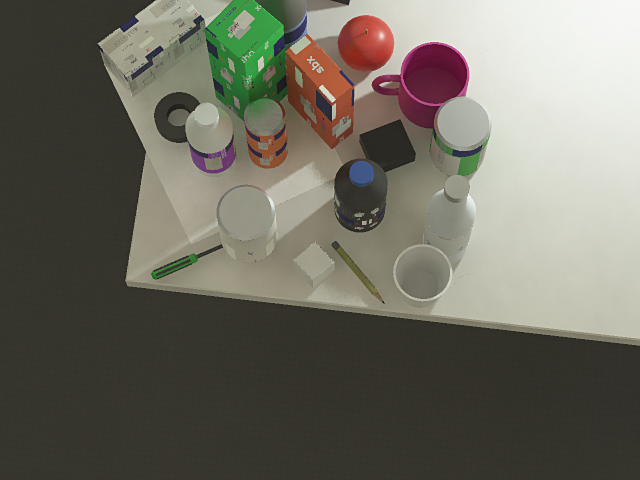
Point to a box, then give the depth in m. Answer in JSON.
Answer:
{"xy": [319, 91], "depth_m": 2.149}

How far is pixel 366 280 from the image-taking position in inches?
88.17

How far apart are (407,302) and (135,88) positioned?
46.6cm

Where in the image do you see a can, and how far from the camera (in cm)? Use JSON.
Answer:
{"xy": [247, 223], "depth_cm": 215.6}

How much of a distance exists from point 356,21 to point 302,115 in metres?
0.145

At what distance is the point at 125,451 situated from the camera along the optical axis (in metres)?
2.826

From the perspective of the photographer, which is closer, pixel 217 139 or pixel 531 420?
pixel 217 139

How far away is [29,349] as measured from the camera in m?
2.877

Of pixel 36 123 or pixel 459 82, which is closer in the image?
pixel 459 82

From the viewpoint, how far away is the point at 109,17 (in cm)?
305.2

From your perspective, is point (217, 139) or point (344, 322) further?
point (344, 322)

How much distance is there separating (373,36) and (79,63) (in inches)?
35.50

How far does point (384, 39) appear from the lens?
2279 millimetres

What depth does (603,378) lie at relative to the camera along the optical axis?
2857 millimetres

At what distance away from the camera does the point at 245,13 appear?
83.10 inches

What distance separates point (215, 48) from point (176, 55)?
0.188 meters

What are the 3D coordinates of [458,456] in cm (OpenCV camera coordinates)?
(22.7, 35.5, 282.1)

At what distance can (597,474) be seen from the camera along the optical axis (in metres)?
2.811

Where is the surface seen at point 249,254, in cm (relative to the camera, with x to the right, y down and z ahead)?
(-9.1, 1.9, 221.4)
